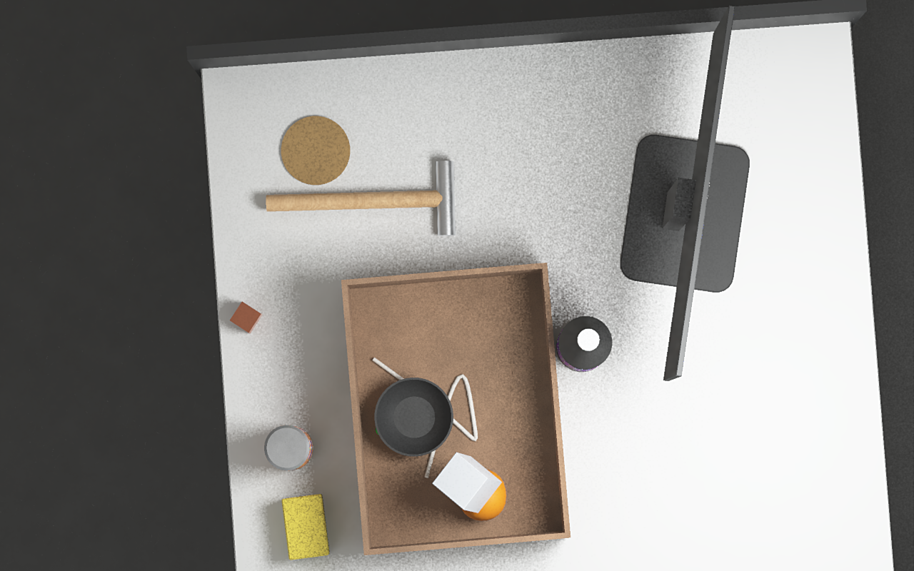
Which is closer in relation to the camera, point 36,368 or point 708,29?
point 708,29

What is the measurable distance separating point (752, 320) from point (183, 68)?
122.6 cm

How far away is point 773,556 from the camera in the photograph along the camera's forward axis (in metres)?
5.093

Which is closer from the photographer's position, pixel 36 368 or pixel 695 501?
pixel 695 501

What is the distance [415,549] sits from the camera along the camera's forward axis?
497.6 centimetres

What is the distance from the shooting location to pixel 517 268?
4.996 metres

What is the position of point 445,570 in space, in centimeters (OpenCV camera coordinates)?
(-1.6, 42.2, 509.4)

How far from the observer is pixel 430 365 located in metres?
5.106

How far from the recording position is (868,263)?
16.780 ft

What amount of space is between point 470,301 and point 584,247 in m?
0.188

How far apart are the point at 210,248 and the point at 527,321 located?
2.902 ft

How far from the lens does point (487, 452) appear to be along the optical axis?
5.099m

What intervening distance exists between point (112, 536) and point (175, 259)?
47.8 centimetres

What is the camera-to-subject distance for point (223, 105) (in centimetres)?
513.0

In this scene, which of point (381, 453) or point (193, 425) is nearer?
point (381, 453)

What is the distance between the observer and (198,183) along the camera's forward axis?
5.820m

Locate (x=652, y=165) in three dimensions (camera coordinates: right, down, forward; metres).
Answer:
(0.290, -0.178, 5.113)
